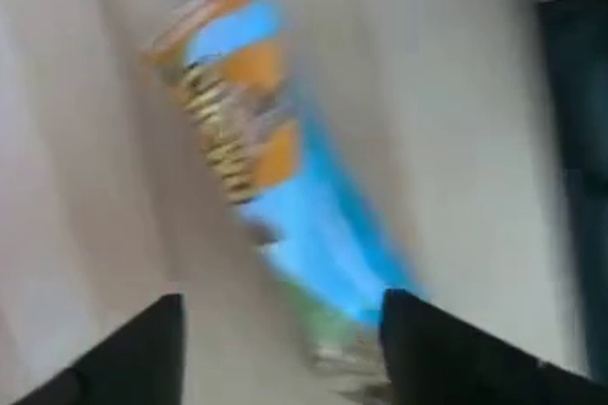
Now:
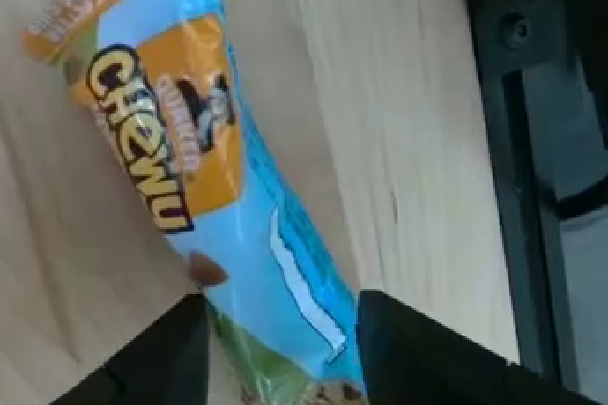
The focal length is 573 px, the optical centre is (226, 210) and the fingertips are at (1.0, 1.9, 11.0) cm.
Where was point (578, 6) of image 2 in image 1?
out of view
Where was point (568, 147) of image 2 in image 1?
out of view
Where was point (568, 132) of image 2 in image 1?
out of view
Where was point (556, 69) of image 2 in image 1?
out of view
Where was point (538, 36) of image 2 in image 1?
[588, 34]
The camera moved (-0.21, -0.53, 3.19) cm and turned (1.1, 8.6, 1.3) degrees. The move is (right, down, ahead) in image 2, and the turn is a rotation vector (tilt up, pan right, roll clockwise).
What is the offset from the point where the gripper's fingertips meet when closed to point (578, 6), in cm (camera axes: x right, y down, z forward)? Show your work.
Match in image 1: out of view, so can't triangulate
Estimated depth ~ 11.9 cm
Right of the camera = (x - centre x) * depth / focal length = (578 - 226) * 11.9 / 573 = 7.3 cm
Down from the camera = (y - centre y) * depth / focal length = (6 - 210) * 11.9 / 573 = -4.2 cm
Offset = (right, down, depth) - fingertips = (7.3, -4.2, 11.9) - (1.0, 1.9, 11.0) = (6.3, -6.1, 0.9) cm
Between the fingers? no
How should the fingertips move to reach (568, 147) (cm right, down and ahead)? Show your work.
Match in image 1: out of view, so can't triangulate
Estimated depth ~ 14.7 cm
Right of the camera = (x - centre x) * depth / focal length = (568 - 226) * 14.7 / 573 = 8.8 cm
Down from the camera = (y - centre y) * depth / focal length = (147 - 210) * 14.7 / 573 = -1.6 cm
Offset = (right, down, depth) - fingertips = (8.8, -1.6, 14.7) - (1.0, 1.9, 11.0) = (7.8, -3.5, 3.7) cm
Between the fingers? no
